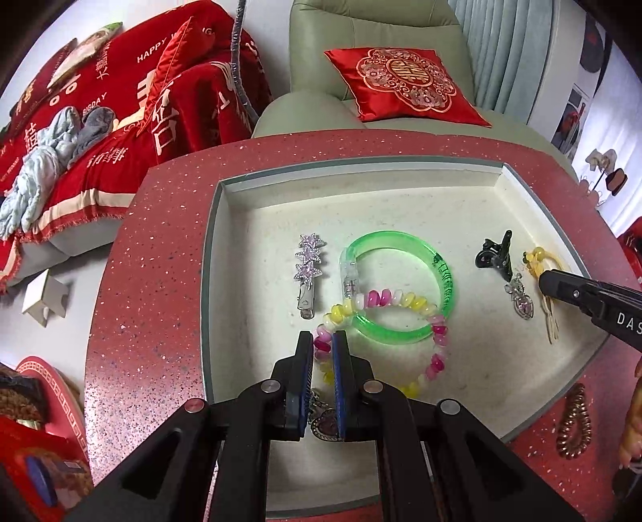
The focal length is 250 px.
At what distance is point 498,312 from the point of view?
143mm

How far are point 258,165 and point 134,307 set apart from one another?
0.611 feet

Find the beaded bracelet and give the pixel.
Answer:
[381,321]

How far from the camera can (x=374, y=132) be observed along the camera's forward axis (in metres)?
0.282

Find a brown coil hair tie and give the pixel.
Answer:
[574, 426]

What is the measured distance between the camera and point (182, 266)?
17.2 centimetres

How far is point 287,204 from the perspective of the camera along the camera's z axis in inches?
7.79

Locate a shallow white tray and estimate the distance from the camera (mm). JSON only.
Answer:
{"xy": [361, 209], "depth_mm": 195}

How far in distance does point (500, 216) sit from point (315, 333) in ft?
0.692

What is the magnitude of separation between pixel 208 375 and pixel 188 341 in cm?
5.6

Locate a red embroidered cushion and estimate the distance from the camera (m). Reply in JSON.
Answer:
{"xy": [405, 82], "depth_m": 0.497}

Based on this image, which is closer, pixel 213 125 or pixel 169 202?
pixel 169 202

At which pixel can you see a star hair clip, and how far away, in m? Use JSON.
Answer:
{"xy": [308, 273], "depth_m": 0.155}

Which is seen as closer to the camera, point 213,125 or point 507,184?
point 507,184

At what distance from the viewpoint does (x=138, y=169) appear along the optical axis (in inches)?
19.86

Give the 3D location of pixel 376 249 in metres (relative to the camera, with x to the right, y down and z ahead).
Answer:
(0.037, -0.018, 0.170)

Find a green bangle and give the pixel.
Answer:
(401, 289)

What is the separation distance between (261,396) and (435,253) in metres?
0.135

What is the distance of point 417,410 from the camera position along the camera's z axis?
69 millimetres

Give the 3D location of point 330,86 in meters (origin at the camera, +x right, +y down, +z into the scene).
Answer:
(0.022, -0.641, 0.669)

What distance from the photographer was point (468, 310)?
5.70 inches

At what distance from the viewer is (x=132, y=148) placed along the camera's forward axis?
49.3 cm

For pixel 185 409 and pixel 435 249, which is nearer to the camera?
pixel 185 409
